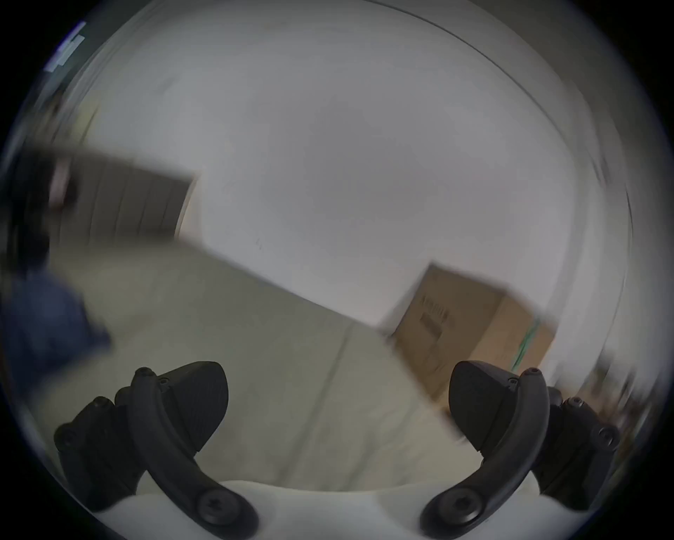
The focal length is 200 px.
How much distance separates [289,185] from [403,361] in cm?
101.6

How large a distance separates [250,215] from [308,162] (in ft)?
1.406

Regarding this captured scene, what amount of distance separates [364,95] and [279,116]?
0.517 meters

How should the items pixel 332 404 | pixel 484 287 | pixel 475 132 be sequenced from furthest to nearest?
1. pixel 475 132
2. pixel 484 287
3. pixel 332 404

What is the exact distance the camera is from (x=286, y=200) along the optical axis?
1.008 m

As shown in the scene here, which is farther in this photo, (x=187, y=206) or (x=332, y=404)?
(x=187, y=206)

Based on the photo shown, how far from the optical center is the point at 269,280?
3.566 ft

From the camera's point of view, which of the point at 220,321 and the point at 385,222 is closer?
the point at 220,321

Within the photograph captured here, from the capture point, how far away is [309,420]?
1.157 ft

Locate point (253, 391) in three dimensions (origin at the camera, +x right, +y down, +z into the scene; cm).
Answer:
(-19.1, 27.9, 37.8)

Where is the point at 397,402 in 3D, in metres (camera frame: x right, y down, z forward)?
(0.175, 0.384, 0.482)

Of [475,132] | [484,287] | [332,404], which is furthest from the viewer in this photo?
[475,132]

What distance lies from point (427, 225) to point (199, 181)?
1.402m

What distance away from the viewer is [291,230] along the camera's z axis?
3.403 feet

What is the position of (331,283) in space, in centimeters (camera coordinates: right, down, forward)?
(-3.1, 7.0, 108.3)

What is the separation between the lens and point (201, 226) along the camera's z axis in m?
1.037

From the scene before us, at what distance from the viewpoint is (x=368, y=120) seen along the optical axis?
906 millimetres

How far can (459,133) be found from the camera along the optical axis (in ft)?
2.894

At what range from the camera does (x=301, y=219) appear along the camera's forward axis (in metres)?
1.026

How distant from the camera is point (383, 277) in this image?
1.076m

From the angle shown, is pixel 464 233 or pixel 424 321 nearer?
pixel 424 321

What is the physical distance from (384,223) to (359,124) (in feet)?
1.921

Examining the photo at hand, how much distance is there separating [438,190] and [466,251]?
397 mm
